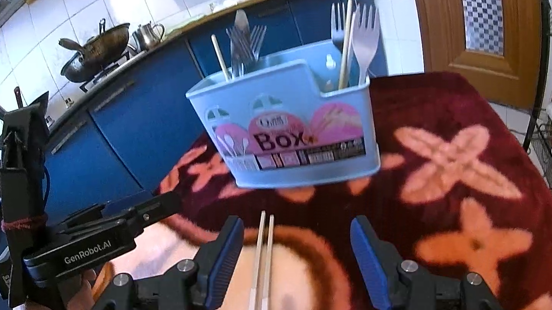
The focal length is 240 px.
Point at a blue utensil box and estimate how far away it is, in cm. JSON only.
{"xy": [281, 125], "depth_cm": 22.6}
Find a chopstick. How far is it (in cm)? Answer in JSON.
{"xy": [262, 227], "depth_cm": 23.1}
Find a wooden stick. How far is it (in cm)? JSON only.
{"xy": [223, 67], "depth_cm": 26.1}
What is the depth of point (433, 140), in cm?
26.1
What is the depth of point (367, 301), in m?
0.145
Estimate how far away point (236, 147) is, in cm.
26.2
